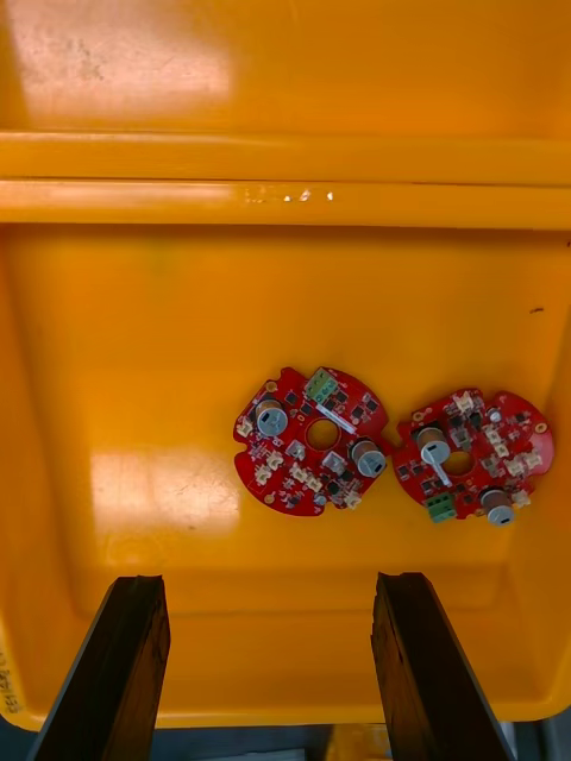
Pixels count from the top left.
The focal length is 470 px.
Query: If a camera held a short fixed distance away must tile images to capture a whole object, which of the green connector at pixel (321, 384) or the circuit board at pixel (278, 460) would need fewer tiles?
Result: The green connector.
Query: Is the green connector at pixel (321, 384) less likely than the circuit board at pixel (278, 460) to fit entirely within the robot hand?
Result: No.
